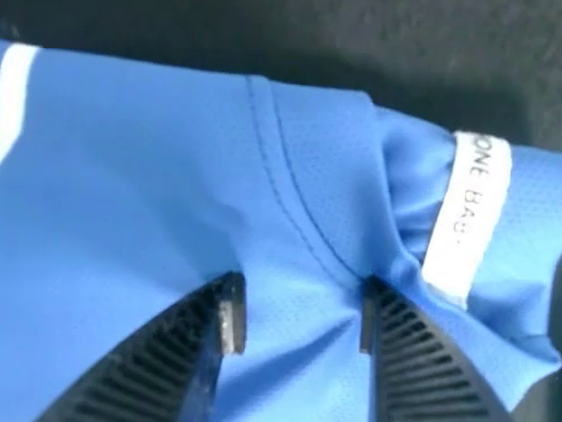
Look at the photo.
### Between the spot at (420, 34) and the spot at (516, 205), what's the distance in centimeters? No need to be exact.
approx. 5 cm

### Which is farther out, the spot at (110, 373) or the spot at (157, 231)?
the spot at (157, 231)

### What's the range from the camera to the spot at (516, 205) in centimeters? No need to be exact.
approx. 12 cm

